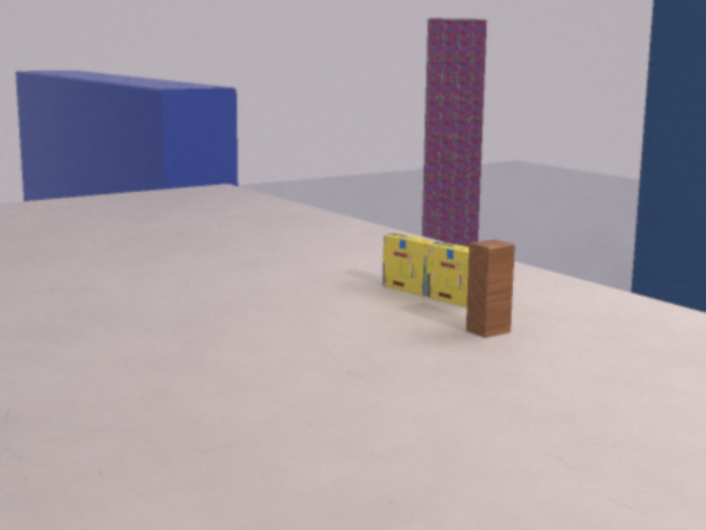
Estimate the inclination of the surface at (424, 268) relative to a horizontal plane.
90 degrees
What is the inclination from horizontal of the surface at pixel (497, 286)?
90 degrees
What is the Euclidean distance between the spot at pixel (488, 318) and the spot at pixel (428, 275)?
12.1 cm
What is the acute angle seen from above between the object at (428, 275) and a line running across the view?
46 degrees
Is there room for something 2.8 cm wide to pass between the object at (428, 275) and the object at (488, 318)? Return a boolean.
true
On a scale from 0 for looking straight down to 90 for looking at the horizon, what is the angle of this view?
77 degrees
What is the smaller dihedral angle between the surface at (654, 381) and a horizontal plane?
0 degrees
